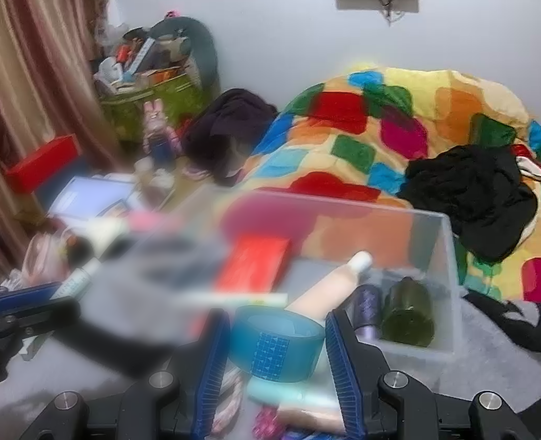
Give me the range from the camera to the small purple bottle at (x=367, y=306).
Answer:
24 centimetres
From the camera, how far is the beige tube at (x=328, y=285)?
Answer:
29 centimetres
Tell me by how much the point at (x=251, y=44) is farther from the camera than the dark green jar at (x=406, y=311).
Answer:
145 centimetres
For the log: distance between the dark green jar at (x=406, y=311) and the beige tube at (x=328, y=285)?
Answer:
9 centimetres
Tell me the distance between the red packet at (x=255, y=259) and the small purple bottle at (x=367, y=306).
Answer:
12 centimetres
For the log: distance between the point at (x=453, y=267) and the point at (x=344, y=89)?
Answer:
72 centimetres
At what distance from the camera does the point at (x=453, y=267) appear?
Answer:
21 centimetres
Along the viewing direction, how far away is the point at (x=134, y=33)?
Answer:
167 centimetres
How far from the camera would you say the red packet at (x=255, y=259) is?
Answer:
31 centimetres
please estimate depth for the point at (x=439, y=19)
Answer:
118 centimetres
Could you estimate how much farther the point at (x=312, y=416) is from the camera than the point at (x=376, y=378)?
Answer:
10 centimetres
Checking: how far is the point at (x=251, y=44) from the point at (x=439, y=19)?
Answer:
103 centimetres
